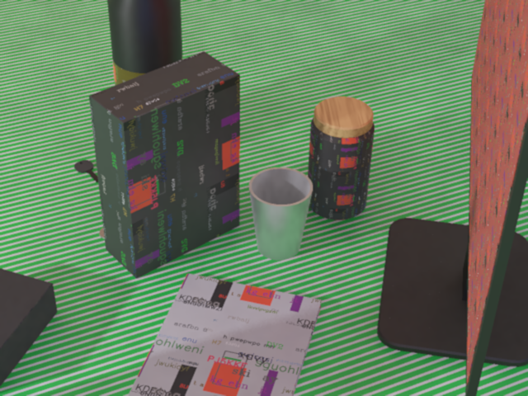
Input: Compare the depth of the monitor at pixel (x=496, y=197) and the cup at pixel (x=280, y=219); which is closer to the camera? Reply in plain English.
Output: The monitor, it seems.
Input: camera to the key at pixel (x=86, y=168) distance pls
Reply in plain English.
Output: Somewhere near 1.281 metres.
Input: What distance is there between the monitor at pixel (x=496, y=197) and the box at pixel (x=167, y=161)? Reply in plain English.
Output: Roughly 0.401 metres.
Input: Depth to the box at pixel (x=167, y=161), please. Reply in plain English.
Output: That's 1.056 metres.
Input: How distant is point (x=217, y=176) from the key at pixel (x=86, y=168)? Reply in plain English.
Output: About 0.241 metres, straight-line.
